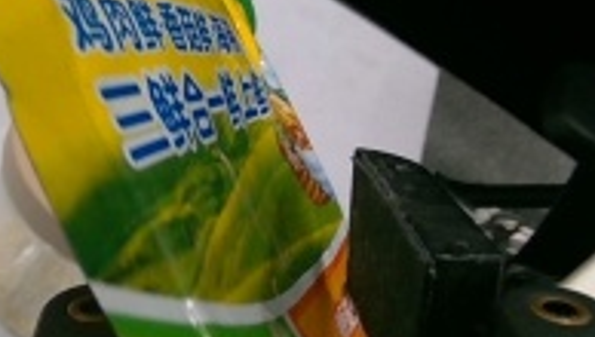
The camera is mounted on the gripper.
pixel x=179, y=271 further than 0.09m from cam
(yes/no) No
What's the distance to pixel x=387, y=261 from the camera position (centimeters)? 8.8cm
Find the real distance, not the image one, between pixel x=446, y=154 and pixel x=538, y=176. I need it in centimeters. 21.7cm
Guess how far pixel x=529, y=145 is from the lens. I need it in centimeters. 165.4cm
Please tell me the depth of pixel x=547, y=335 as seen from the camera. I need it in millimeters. 73mm
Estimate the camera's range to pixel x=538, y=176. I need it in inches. 64.7in
